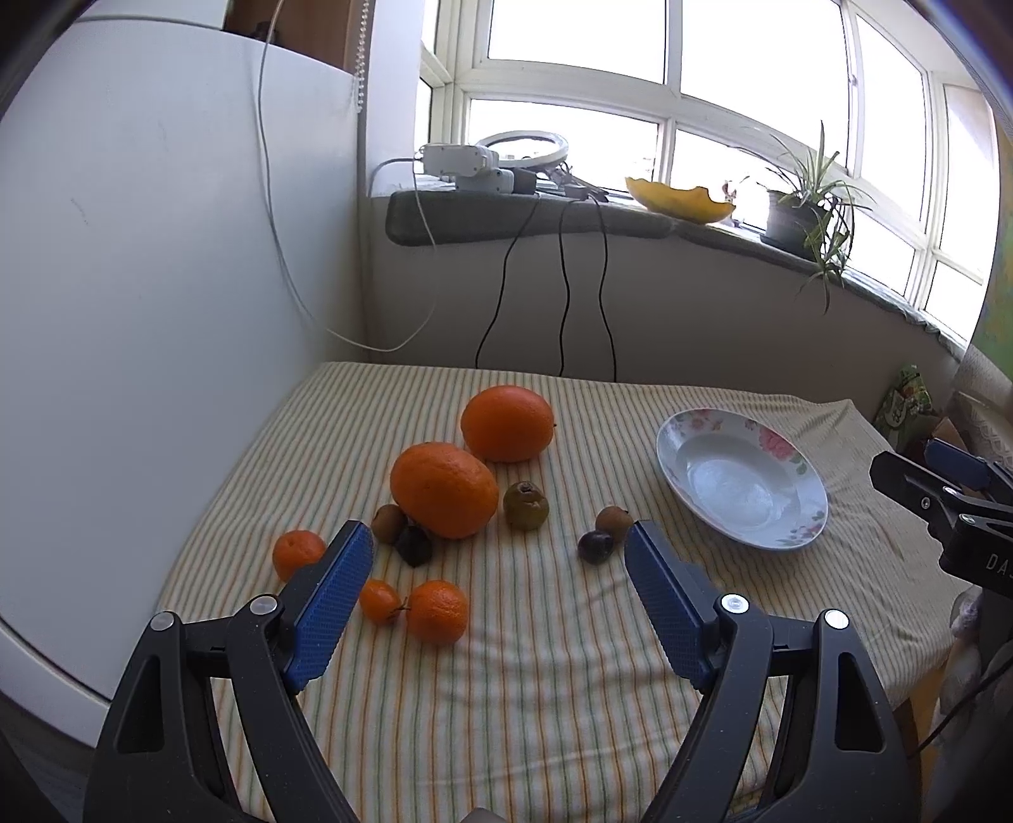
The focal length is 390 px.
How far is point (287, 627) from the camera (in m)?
0.063
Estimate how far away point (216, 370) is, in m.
0.265
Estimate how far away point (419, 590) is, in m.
0.195
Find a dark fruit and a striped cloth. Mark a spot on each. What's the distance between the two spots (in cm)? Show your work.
Dark fruit: at (413, 544), depth ≈ 23.8 cm
Striped cloth: at (557, 713), depth ≈ 16.4 cm
Difference across the image ≈ 11.6 cm
Depth difference = 23.8 − 16.4 = 7.4 cm
Total distance = √(difference across the image² + depth difference²) = √(11.6² + 7.4²) = 13.8 cm
